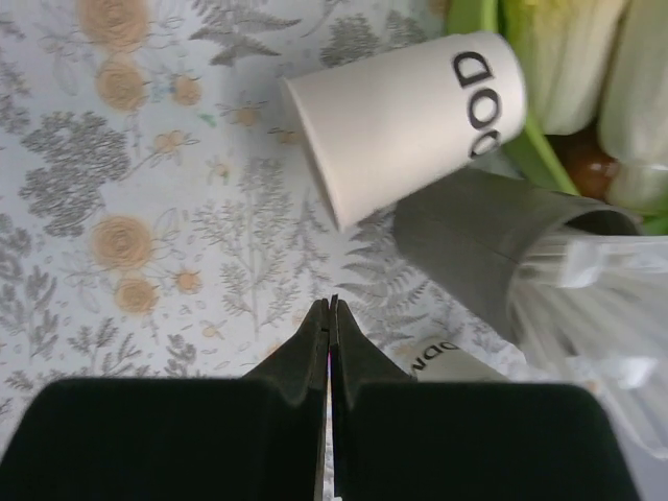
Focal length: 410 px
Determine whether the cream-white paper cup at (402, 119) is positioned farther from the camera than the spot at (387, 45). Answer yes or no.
no
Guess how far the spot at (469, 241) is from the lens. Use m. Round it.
The depth is 0.28m.
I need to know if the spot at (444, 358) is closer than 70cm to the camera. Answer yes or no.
yes
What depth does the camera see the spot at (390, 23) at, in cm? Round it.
Looks like 31cm.
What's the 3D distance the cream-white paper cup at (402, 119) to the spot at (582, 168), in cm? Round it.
Approximately 24cm.
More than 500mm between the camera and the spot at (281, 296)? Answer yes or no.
no
